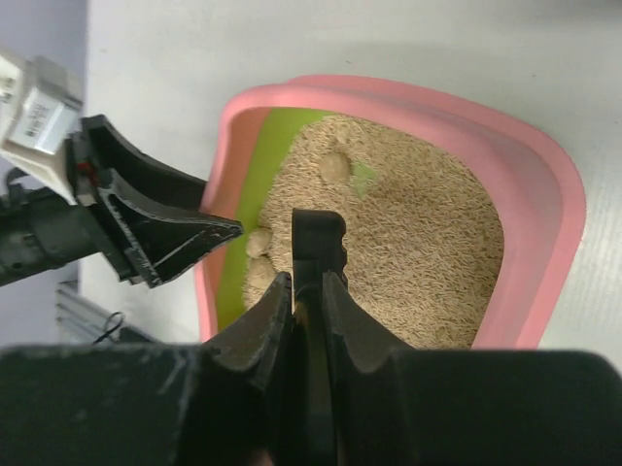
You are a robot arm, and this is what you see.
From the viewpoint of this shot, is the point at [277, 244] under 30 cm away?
nope
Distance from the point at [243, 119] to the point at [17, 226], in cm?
~17 cm
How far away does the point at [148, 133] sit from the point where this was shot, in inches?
~22 in
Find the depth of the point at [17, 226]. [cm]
~25 cm
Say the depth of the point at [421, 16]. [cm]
~35 cm
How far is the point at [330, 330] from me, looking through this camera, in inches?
~4 in
